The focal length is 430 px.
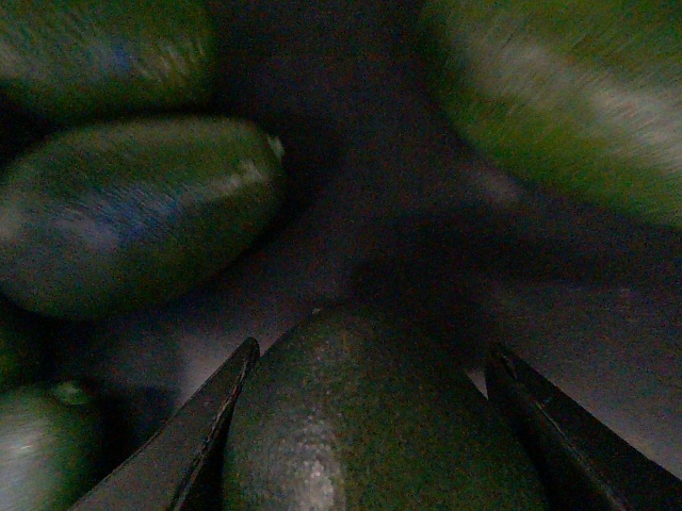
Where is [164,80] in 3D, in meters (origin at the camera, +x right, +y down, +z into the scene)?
(-0.052, -0.053, 0.123)

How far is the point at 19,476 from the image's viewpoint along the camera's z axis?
114 mm

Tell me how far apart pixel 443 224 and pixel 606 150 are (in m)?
0.053

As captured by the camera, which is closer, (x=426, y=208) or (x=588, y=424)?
(x=588, y=424)

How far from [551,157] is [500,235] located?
37 mm

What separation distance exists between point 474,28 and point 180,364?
13.0 cm

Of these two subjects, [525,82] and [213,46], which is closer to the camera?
[525,82]

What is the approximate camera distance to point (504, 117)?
3.92 inches

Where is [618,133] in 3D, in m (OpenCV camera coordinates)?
(0.058, -0.027, 0.088)

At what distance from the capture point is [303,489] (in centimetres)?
5.8

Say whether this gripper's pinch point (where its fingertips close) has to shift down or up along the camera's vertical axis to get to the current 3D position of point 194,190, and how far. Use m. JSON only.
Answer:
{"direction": "up", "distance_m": 0.041}

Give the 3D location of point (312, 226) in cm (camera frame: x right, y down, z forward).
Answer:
(-1.0, -1.1, 14.1)

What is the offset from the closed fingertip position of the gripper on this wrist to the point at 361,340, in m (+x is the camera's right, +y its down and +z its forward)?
(-0.004, -0.009, -0.027)

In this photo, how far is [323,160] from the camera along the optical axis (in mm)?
145

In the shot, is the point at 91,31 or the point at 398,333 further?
the point at 91,31

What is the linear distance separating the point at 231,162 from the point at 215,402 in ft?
0.215

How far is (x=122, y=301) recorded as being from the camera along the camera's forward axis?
0.116 meters

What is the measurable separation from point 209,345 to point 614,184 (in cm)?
12.4

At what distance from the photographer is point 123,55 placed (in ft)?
0.385

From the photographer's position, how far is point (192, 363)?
14.1cm

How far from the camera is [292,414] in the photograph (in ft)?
0.214

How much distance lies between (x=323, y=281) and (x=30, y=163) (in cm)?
8.7

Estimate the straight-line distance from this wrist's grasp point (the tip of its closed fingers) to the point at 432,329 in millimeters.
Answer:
38

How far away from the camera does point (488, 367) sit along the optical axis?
3.94 inches

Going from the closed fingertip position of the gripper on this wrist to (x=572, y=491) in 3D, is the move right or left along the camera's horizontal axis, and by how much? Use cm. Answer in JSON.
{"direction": "right", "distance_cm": 3.0}
